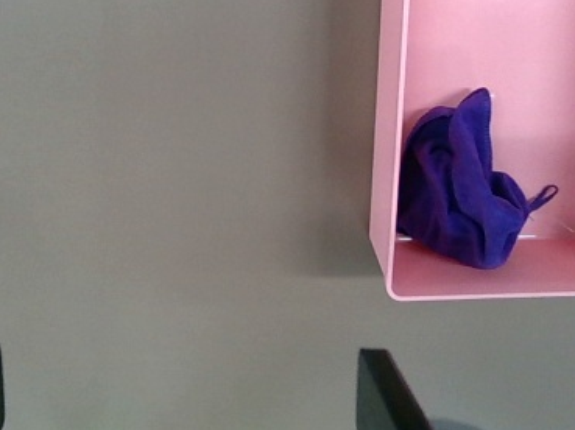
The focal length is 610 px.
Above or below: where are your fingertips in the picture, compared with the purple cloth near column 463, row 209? below
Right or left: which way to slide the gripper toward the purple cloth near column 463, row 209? right
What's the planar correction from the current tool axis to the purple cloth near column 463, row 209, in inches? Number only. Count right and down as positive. (8.8, 1.6)
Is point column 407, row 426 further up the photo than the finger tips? no
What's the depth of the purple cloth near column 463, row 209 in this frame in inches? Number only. 20.8
